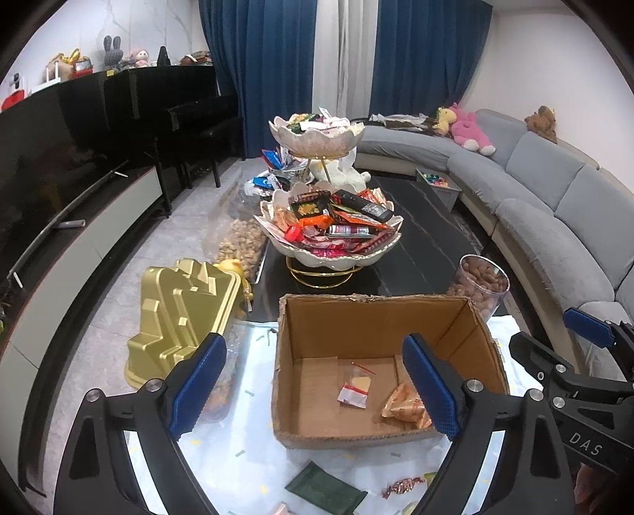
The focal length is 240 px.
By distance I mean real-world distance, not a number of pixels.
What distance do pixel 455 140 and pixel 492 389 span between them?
2.310m

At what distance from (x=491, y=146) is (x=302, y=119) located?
80.64 inches

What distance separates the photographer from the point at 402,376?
0.326 metres

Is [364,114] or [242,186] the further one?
[364,114]

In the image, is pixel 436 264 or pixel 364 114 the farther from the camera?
pixel 364 114

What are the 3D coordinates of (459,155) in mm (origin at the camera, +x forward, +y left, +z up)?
(1425, -1076, 837)

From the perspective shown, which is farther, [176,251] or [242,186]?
[176,251]

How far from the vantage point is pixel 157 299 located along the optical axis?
220mm

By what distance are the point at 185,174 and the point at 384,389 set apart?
6.824 feet

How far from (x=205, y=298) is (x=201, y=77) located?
2483 millimetres

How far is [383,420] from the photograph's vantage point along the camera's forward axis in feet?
0.929

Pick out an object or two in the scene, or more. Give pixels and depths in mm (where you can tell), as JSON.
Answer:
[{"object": "cardboard box", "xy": [380, 312], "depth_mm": 273}, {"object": "counter", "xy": [416, 253], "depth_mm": 566}, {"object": "dark green sachet", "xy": [325, 491]}, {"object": "red strip", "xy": [355, 385], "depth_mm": 310}]

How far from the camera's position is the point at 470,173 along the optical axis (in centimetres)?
123.7

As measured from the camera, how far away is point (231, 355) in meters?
0.321

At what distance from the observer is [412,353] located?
10.0 centimetres

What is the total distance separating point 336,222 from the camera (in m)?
0.429

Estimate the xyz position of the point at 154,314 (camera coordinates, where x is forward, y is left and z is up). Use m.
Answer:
(0.215, 0.169, -0.048)

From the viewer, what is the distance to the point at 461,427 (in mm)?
54
